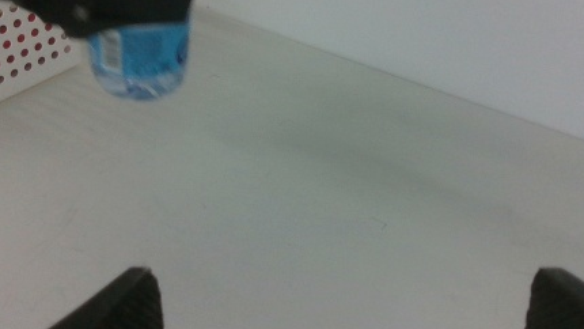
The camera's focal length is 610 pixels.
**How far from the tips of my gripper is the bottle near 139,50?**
0.267 m

